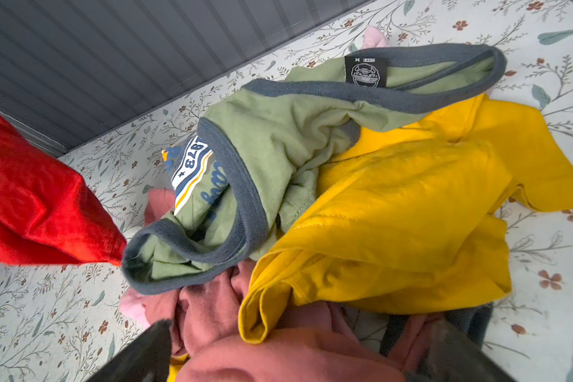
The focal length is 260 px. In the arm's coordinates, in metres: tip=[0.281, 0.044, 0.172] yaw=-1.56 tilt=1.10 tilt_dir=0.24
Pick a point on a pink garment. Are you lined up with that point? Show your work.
Pink garment: at (308, 377)
Where the gripper would land, going straight down: (376, 352)
Error right in the picture ≈ -0.019 m
Error up in the picture ≈ -0.014 m
Picture right, in the arm's axes = (cos(yaw), sin(yaw)) = (cos(-1.56), sin(-1.56)) = (0.011, -1.000)
Picture up, in the arm's axes = (-sin(yaw), cos(yaw)) = (1.000, 0.011)
Move = error right × picture right + error up × picture up = -0.019 × (0.011, -1.000) + (-0.014) × (1.000, 0.011) = (-0.014, 0.019) m
New position = tip + move = (0.281, 0.044) + (-0.014, 0.019) = (0.267, 0.063) m
Length of the move = √((-0.014)² + 0.019²) = 0.024 m
Lined up (within 0.02 m)? 0.024 ≥ 0.02, so no
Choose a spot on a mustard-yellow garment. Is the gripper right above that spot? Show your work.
Mustard-yellow garment: at (417, 241)
Where the gripper would land, going straight down: (376, 352)
Error right in the picture ≈ 0.048 m
Error up in the picture ≈ 0.050 m
Picture right, in the arm's axes = (cos(yaw), sin(yaw)) = (cos(-1.56), sin(-1.56)) = (0.011, -1.000)
Picture up, in the arm's axes = (-sin(yaw), cos(yaw)) = (1.000, 0.011)
Move = error right × picture right + error up × picture up = 0.048 × (0.011, -1.000) + 0.050 × (1.000, 0.011) = (0.051, -0.047) m
New position = tip + move = (0.281, 0.044) + (0.051, -0.047) = (0.332, -0.003) m
Length of the move = √(0.051² + (-0.047)²) = 0.069 m
Lined up (within 0.02 m)? 0.069 ≥ 0.02, so no
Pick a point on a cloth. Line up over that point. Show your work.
Cloth: at (23, 212)
Where the gripper would land, going straight down: (376, 352)
Error right in the picture ≈ -0.284 m
Error up in the picture ≈ 0.108 m
Picture right, in the arm's axes = (cos(yaw), sin(yaw)) = (cos(-1.56), sin(-1.56)) = (0.011, -1.000)
Picture up, in the arm's axes = (-sin(yaw), cos(yaw)) = (1.000, 0.011)
Move = error right × picture right + error up × picture up = -0.284 × (0.011, -1.000) + 0.108 × (1.000, 0.011) = (0.105, 0.285) m
New position = tip + move = (0.281, 0.044) + (0.105, 0.285) = (0.386, 0.329) m
Length of the move = √(0.105² + 0.285²) = 0.304 m
Already lined up (within 0.02 m)? 0.304 ≥ 0.02, so no
